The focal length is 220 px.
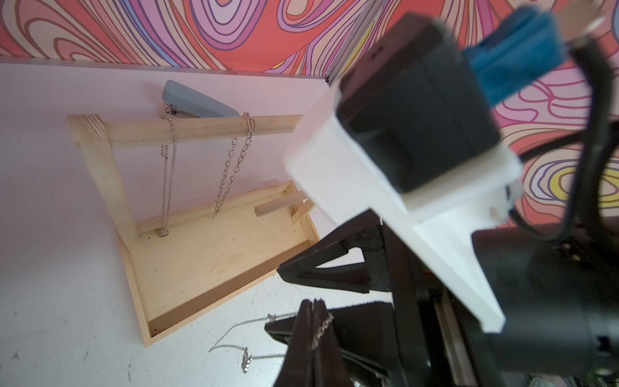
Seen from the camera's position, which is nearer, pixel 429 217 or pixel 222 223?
pixel 429 217

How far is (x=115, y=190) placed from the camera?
0.18 m

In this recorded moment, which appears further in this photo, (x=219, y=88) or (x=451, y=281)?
(x=219, y=88)

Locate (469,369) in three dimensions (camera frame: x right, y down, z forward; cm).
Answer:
(5.3, 5.6, 7.2)

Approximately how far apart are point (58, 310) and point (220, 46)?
0.57 meters

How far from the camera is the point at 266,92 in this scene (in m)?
0.63

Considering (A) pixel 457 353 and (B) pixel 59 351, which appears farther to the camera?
(B) pixel 59 351

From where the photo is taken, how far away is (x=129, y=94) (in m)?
0.42

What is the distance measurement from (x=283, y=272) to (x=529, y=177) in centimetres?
68.8

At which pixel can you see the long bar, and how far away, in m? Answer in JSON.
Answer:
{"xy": [201, 128], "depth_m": 0.182}

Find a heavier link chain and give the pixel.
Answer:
(231, 171)

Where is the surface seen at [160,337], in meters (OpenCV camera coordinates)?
(-0.185, 0.169, 0.265)

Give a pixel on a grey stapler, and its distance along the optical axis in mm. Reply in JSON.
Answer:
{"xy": [198, 102], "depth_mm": 423}

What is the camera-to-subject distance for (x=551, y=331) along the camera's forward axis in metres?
0.08

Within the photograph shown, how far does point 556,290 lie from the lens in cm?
8.3

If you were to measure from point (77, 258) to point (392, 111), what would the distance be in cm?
41.7

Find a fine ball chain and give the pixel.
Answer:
(166,188)

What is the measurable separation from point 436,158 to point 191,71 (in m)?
0.65

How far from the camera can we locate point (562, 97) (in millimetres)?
469

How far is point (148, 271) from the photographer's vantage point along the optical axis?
31.6cm

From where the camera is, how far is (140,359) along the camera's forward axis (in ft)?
0.90
